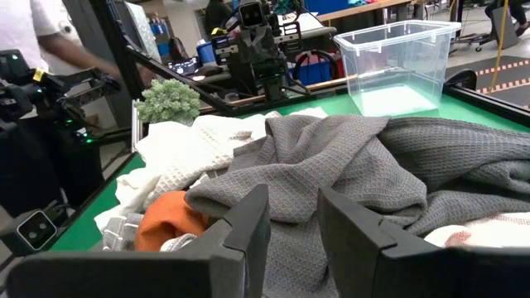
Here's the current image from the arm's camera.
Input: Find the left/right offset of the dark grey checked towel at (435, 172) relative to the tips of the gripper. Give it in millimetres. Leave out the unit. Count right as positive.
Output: +144
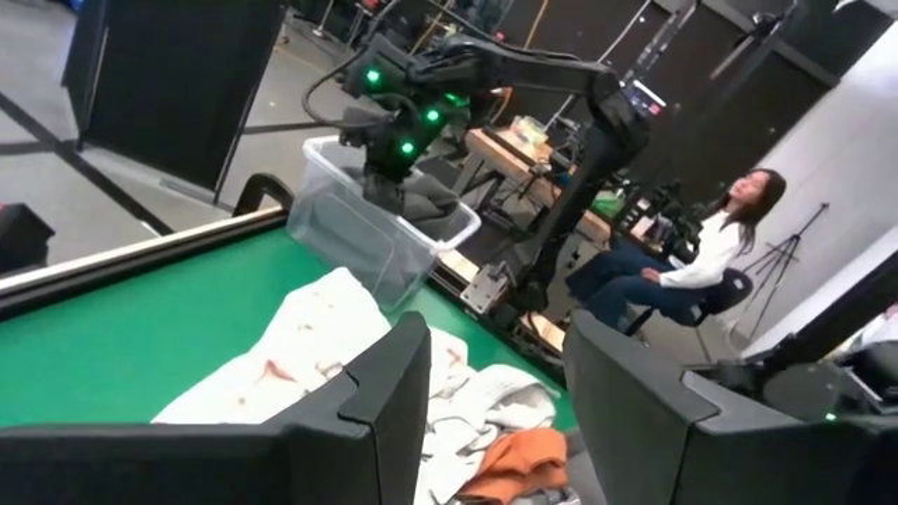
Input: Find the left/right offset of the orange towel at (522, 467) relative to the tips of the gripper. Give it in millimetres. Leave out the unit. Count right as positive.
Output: +58
